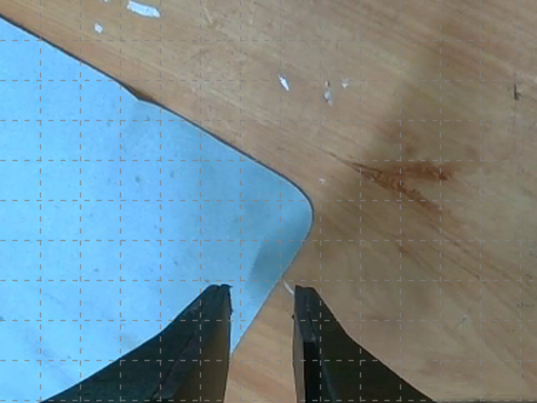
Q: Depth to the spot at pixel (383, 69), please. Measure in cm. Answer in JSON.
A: {"answer_cm": 13.7}
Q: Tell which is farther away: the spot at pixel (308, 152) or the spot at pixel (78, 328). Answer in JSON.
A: {"answer": "spot at pixel (78, 328)"}
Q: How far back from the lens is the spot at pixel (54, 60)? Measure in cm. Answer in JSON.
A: {"answer_cm": 15.9}
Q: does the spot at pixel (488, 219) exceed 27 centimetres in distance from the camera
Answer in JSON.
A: {"answer": false}
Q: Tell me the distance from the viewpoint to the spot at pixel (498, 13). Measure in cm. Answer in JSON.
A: {"answer_cm": 12.6}
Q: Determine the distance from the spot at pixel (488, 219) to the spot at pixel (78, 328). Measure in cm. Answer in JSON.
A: {"answer_cm": 12.5}
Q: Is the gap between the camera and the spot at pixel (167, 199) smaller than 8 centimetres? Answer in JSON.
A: {"answer": false}
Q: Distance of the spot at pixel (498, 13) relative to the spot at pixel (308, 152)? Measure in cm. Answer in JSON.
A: {"answer_cm": 5.2}
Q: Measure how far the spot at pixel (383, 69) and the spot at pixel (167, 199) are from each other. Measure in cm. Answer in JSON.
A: {"answer_cm": 6.6}
